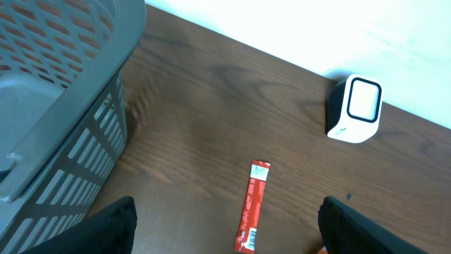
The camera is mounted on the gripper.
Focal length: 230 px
What lateral and vertical jog brings the TCP onto the line toward the basket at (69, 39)? Answer: 17.3cm left / 5.0cm up
Side offset from my fingertips to the white barcode scanner? Answer: 25.3cm right
What's the approach distance from the fingertips to the white barcode scanner? Answer: 35.8cm
Find the distance between the basket and the camera. Answer: 24.8cm
